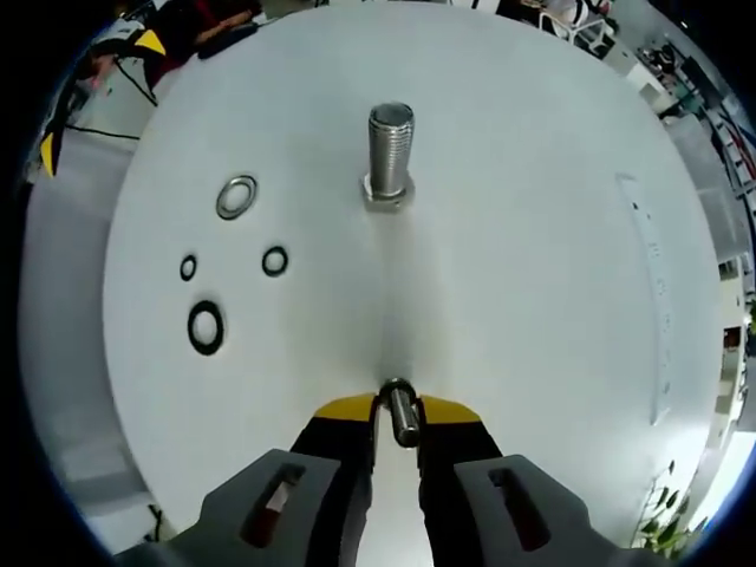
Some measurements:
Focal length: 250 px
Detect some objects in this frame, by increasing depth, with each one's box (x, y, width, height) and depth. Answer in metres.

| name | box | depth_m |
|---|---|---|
| large silver bolt | [364, 102, 51, 109] | 0.124 |
| black rubber ring | [187, 300, 37, 56] | 0.133 |
| silver metal washer | [216, 175, 42, 45] | 0.147 |

